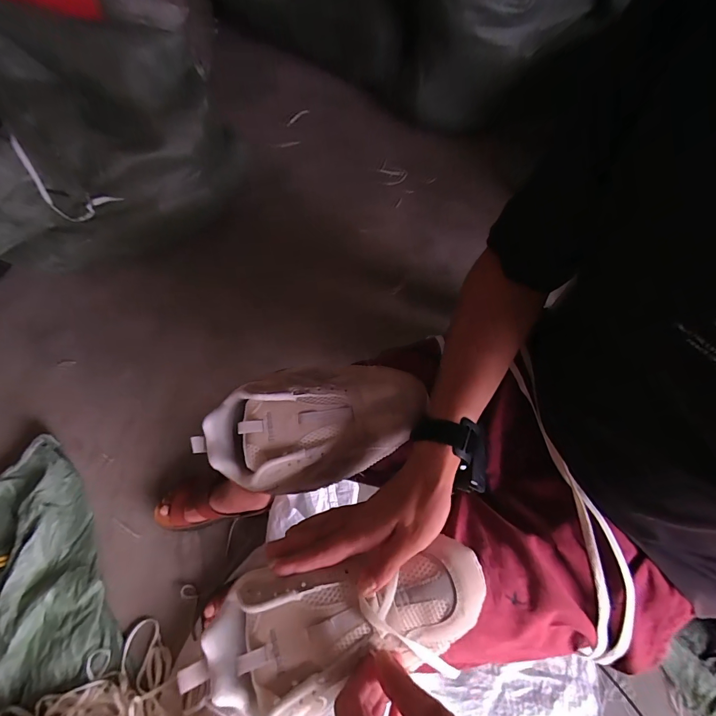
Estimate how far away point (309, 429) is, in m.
0.369
